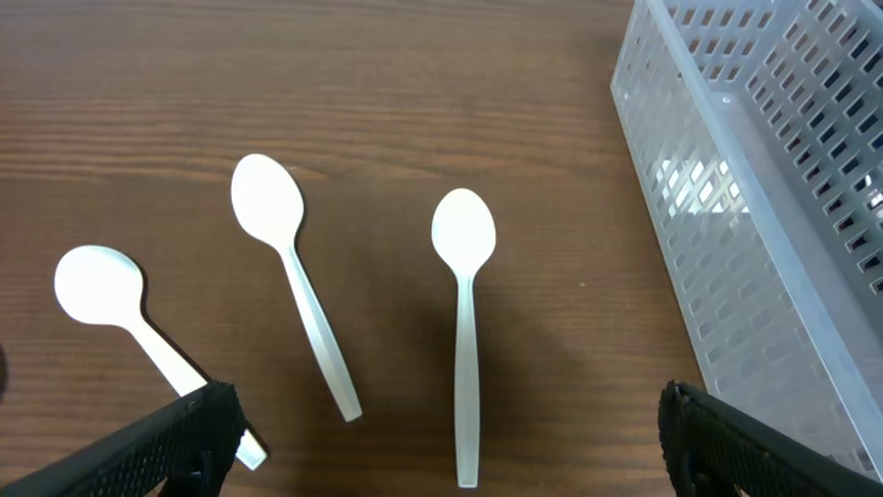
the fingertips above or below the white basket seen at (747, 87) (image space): below
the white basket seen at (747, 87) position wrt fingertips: 23.2 centimeters right, 3.4 centimeters up, 29.1 centimeters forward
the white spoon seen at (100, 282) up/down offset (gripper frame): 4.7 centimeters down
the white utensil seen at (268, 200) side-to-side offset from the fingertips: 10.4 centimeters left
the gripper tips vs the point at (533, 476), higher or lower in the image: higher
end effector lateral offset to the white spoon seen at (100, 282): 18.2 centimeters left
